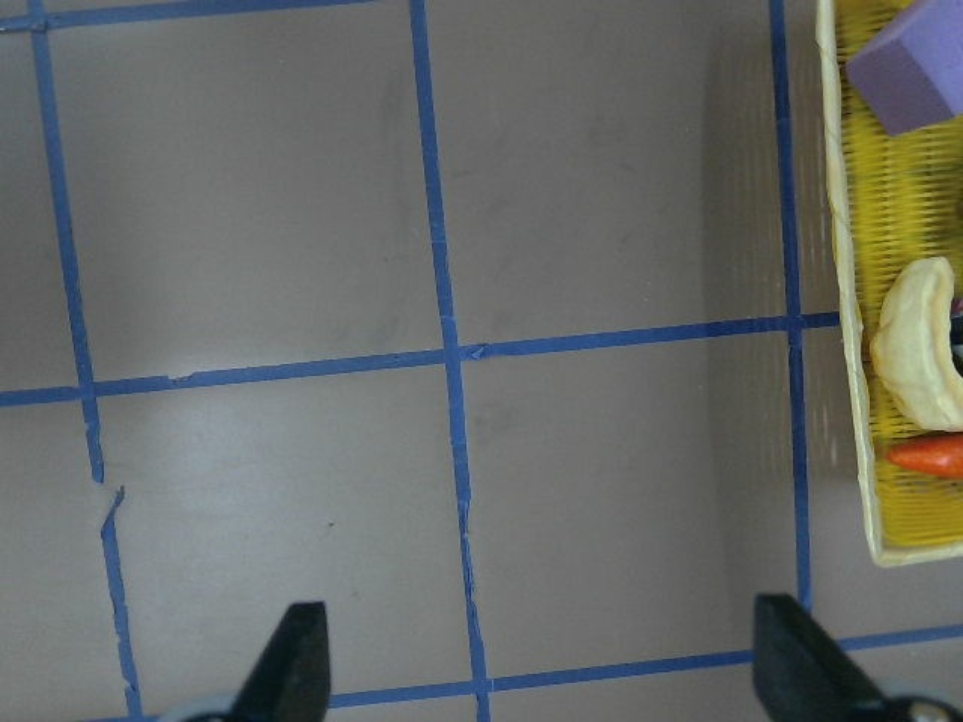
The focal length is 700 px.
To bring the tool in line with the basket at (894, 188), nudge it right.
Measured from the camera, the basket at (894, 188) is 471 mm away.
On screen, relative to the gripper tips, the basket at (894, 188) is higher.
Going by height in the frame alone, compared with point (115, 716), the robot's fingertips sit higher.
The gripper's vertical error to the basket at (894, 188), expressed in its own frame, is 143 mm up.
